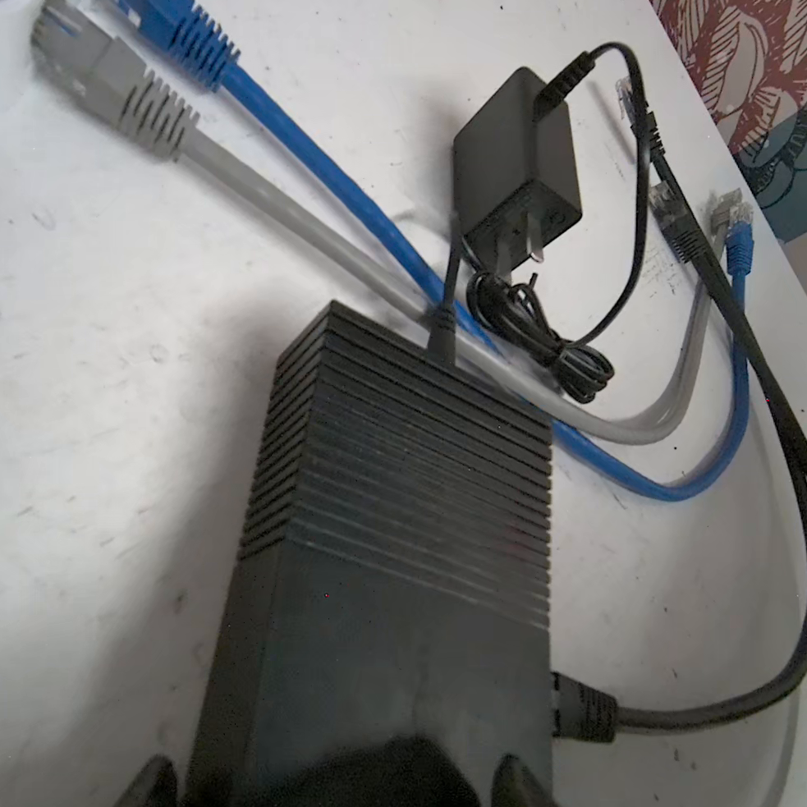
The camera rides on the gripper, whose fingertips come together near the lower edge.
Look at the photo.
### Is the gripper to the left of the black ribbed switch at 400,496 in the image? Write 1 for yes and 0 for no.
1

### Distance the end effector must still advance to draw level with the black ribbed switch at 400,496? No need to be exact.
approx. 0.04 m

